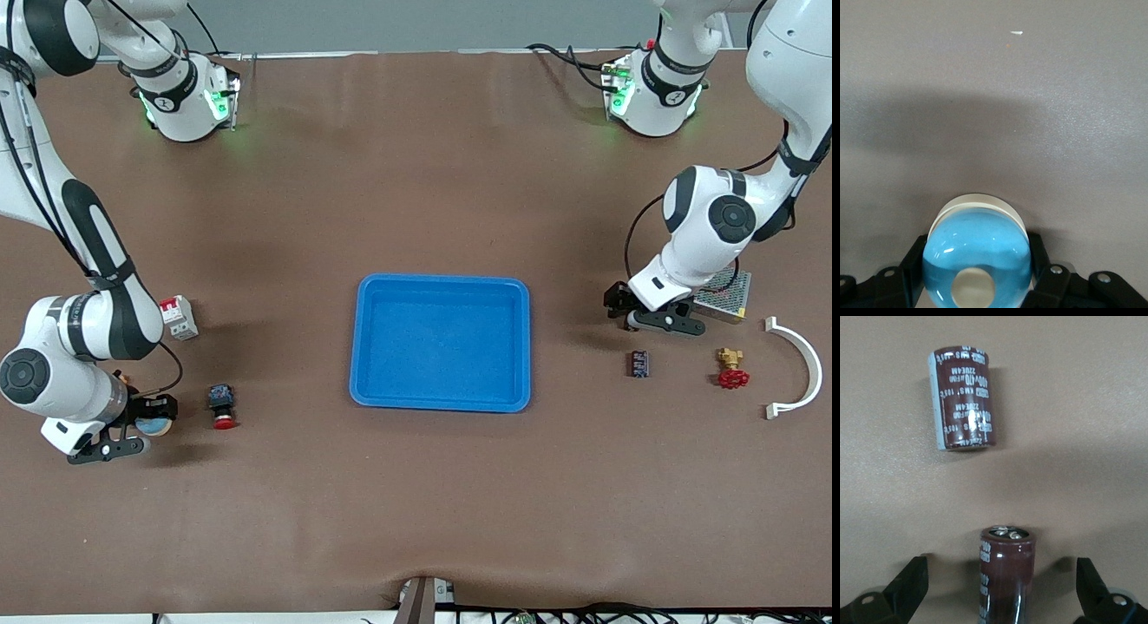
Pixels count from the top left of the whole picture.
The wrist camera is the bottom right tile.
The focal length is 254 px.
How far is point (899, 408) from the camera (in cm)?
14.3
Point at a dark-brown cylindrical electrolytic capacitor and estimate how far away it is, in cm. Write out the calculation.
Pixel: (1004, 591)
Edges: (980, 577), (1032, 577)
Size in the image = 1032 - 980 = 52 px
True size ≈ 2.6 cm
Depth = focal length · true size / size in the image = 254 · 2.6 / 52 = 12.7 cm
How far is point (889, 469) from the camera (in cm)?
14.4
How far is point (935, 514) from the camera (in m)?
0.147
